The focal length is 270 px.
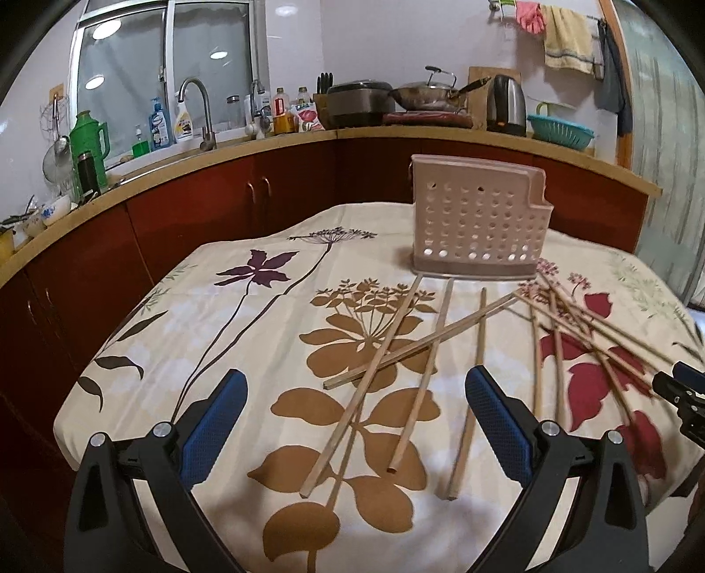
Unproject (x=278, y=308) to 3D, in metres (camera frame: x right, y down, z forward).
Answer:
(-0.087, 0.014, 0.301)

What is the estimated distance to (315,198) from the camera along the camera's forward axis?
37.85 inches

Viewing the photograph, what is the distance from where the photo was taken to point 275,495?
0.448 feet

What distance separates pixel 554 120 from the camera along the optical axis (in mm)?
588

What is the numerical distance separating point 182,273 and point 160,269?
296mm

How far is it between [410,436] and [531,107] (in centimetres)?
117.1

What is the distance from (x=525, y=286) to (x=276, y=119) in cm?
129.8

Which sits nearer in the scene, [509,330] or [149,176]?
[509,330]

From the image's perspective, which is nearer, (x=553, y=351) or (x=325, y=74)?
(x=553, y=351)

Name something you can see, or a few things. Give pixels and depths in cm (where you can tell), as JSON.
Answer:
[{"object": "pale pink perforated utensil holder", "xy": [476, 221], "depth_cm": 28.2}, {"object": "floral tablecloth", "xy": [146, 335], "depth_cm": 27.4}, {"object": "teal basket", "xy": [560, 130]}, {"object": "kitchen counter", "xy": [397, 132], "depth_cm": 76.2}, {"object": "kettle", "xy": [507, 106], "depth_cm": 60.1}, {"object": "sink tap", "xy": [207, 117], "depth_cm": 85.0}]

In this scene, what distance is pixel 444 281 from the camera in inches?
12.91

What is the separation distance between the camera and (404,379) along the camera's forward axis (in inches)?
8.34

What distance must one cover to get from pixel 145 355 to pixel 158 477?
11.12 inches

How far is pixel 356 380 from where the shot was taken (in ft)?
0.710

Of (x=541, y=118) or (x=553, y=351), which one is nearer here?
(x=553, y=351)

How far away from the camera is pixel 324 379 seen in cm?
21.9

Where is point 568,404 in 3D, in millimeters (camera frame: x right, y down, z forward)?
(182, 92, 163)

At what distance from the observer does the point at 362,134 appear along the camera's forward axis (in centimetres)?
84.5
